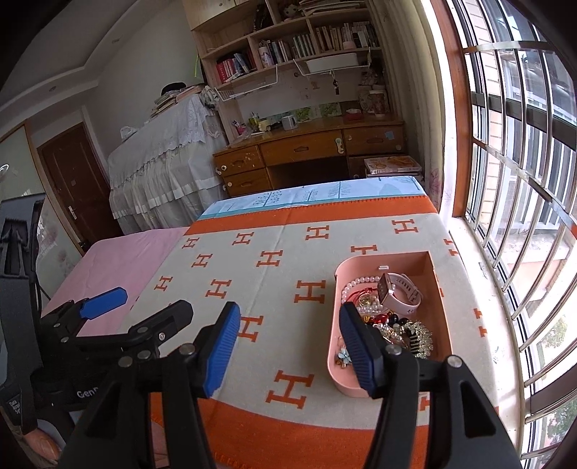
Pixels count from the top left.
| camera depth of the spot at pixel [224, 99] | 124.6 cm |
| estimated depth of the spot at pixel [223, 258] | 46.0 cm |
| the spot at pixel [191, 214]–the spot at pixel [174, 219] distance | 21.6 cm |
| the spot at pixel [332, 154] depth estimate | 112.6 cm |
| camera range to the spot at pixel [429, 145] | 60.5 cm |
